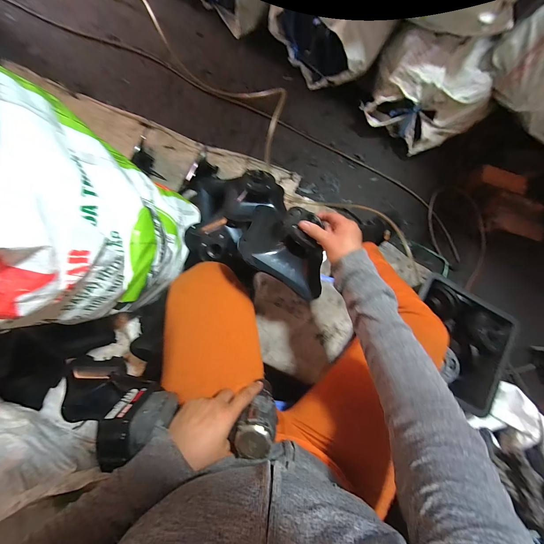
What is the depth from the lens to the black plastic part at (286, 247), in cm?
46.6
